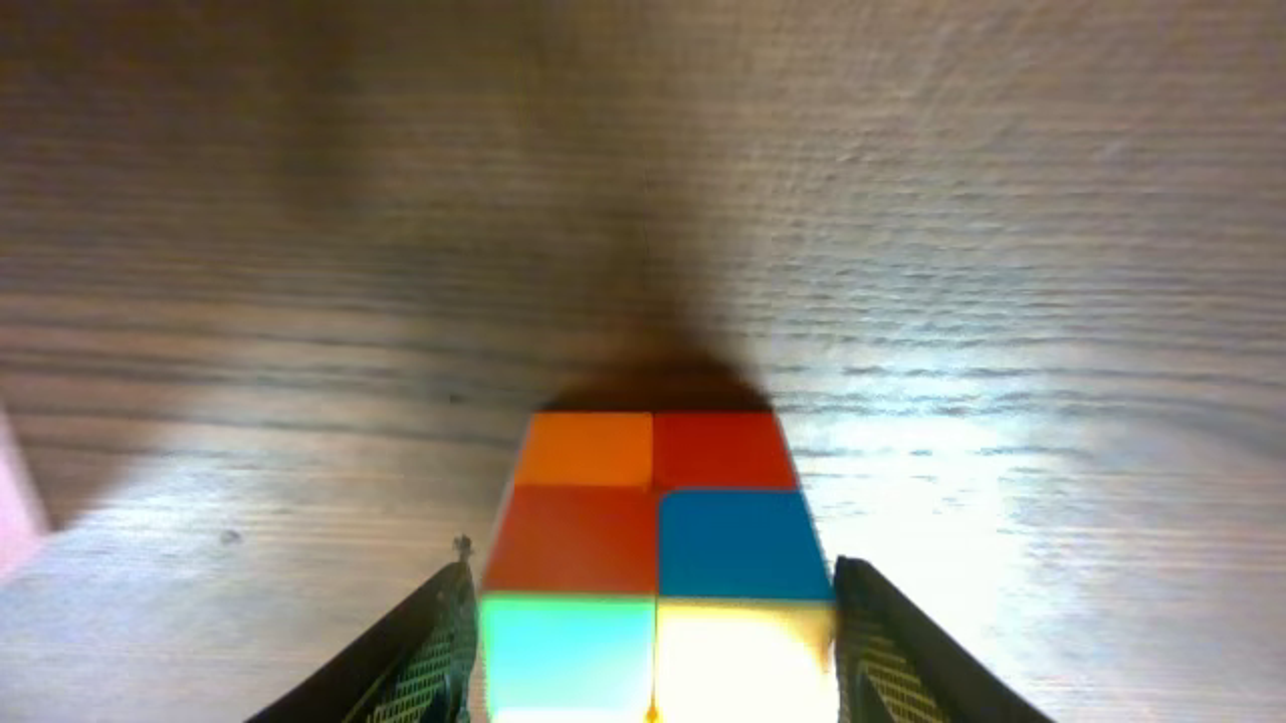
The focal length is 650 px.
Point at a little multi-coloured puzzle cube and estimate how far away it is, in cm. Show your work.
Pixel: (658, 599)
Opposite edges: (487, 567), (824, 567)
Size in the image = 824 - 487 = 337 px
Physical size ≈ 4.9 cm
Depth = focal length · physical size / size in the image = 650 · 4.9 / 337 = 9.5 cm
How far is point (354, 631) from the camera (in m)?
0.162
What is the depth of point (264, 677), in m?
0.171
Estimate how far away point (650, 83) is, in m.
0.106
